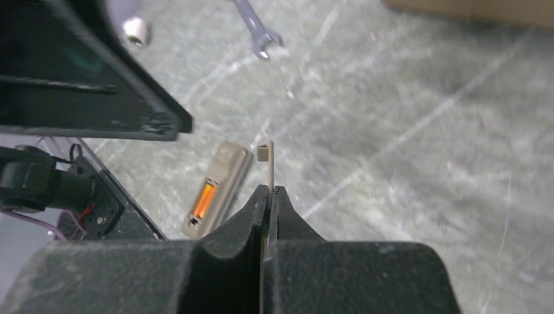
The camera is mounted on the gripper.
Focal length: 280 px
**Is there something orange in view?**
Yes, there is an orange part on the long object lying on the surface.

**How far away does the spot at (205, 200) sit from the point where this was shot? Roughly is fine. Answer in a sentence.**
The distance from the camera to the spot at (205, 200) is 357 mm.

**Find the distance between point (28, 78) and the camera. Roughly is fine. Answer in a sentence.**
Point (28, 78) appears at a camera distance of 131 mm.

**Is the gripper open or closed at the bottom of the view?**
Closed or nearly closed

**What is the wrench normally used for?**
It is used for tightening or loosening nuts and bolts.

